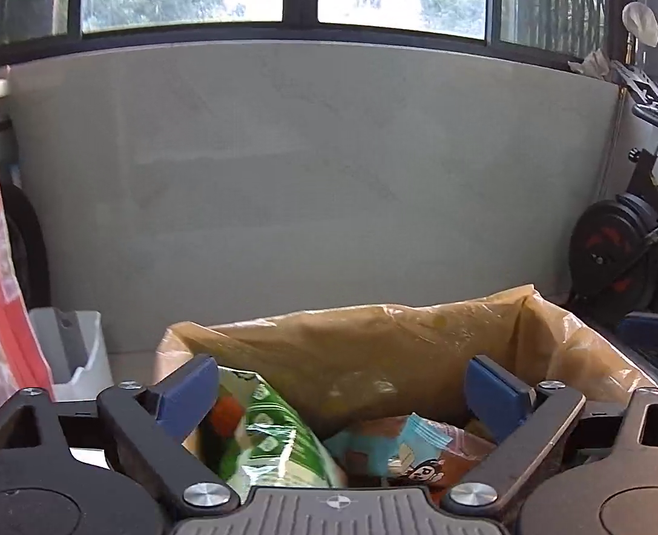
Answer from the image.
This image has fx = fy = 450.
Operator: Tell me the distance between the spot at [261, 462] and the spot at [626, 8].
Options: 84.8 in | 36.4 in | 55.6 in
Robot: 84.8 in
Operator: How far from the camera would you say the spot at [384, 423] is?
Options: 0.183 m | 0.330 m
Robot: 0.330 m
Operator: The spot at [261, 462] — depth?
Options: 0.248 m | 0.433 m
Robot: 0.248 m
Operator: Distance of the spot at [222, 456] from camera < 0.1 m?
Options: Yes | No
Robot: No
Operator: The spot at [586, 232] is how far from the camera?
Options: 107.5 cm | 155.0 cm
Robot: 155.0 cm
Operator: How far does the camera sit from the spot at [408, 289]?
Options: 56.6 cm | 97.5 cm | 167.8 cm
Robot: 167.8 cm
